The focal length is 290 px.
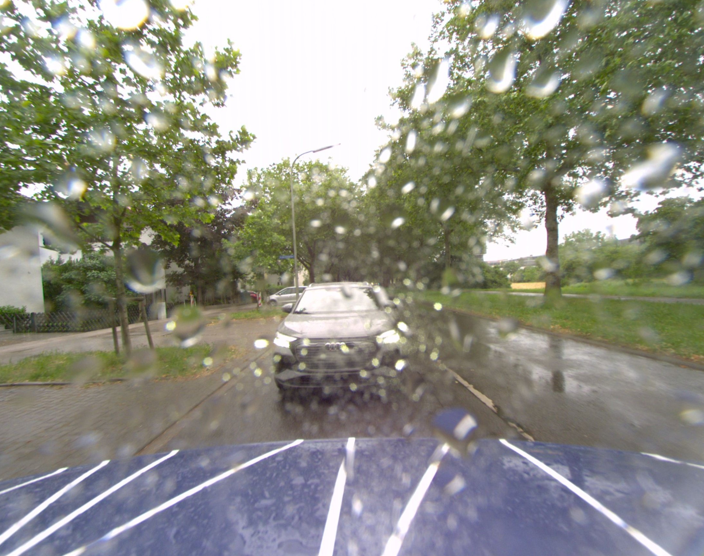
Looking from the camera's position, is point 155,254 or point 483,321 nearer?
point 483,321

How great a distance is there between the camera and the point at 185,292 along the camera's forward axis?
28.0m

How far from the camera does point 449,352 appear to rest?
690 centimetres

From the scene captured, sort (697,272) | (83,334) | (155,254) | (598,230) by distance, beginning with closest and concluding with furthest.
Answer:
(83,334)
(155,254)
(697,272)
(598,230)

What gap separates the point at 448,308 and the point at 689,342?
37.1 feet

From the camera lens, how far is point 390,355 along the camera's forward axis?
3.98m

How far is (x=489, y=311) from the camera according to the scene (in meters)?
13.4

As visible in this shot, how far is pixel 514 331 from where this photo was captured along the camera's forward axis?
31.5 ft

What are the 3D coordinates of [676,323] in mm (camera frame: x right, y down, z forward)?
(8299, 1171, 7456)

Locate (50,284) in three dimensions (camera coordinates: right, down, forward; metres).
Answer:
(-22.04, 0.52, 21.58)

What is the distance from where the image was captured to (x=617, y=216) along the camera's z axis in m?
8.94

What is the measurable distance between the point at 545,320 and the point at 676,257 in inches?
956

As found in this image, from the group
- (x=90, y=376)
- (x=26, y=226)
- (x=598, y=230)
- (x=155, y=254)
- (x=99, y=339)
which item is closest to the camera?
(x=90, y=376)

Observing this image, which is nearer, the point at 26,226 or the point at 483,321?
the point at 26,226

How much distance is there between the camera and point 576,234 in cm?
7352

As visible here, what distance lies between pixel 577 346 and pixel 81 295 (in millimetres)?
20600

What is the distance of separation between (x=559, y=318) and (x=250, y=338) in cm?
1027

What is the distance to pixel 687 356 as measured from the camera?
17.1 ft

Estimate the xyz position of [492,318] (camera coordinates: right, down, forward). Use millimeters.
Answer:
(5662, 1630, 11755)

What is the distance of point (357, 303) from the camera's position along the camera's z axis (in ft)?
18.9

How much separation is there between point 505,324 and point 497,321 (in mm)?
602

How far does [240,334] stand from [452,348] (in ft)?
25.3

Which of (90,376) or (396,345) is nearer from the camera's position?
(396,345)
